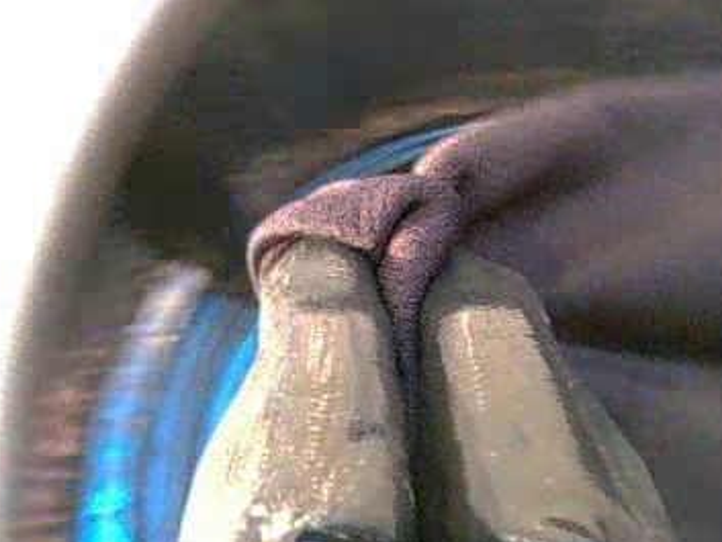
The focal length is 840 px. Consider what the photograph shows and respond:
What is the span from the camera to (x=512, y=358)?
0.064 meters

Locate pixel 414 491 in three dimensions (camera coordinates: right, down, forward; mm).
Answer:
(4, 16, 62)

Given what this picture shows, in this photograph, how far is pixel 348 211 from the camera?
0.257ft

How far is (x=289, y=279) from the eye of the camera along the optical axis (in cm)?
7.5

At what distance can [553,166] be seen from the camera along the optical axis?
3.72 inches

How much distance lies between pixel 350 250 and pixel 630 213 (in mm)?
39

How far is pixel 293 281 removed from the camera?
7.4 centimetres

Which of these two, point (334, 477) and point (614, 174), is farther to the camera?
point (614, 174)

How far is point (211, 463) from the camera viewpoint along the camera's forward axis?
0.207 feet

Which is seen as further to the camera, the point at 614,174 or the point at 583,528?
the point at 614,174

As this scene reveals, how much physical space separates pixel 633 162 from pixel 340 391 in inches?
2.19

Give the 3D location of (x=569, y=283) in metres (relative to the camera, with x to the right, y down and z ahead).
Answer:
(0.024, 0.001, 0.096)

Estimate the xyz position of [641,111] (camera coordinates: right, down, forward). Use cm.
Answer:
(3.4, -1.9, 10.0)

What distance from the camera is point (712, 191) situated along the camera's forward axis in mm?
100

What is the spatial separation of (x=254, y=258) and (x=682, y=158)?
5.3cm

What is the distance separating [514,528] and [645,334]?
2.08 inches

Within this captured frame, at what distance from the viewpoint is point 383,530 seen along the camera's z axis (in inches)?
2.15

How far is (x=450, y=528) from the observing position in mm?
59

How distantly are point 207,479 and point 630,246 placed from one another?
0.196ft

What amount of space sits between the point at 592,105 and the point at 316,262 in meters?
0.043

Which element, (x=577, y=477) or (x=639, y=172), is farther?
(x=639, y=172)
